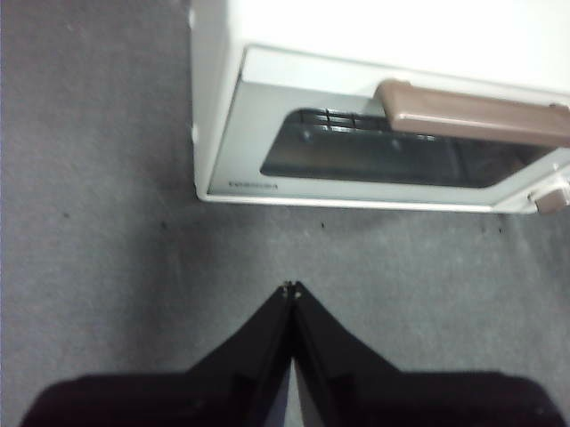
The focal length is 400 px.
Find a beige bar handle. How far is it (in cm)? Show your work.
Position in the image: (419, 110)
Edge pixels: (469, 137), (476, 96)
Span in the image = √((476 − 469)² + (137 − 96)²) = 42 px
True span ≈ 2.4 cm
Distance from the camera = focal length × true span ÷ span in the image = 400 × 2.4 ÷ 42 = 22.9 cm
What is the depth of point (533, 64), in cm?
23.7
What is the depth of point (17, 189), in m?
0.323
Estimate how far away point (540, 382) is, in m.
0.395
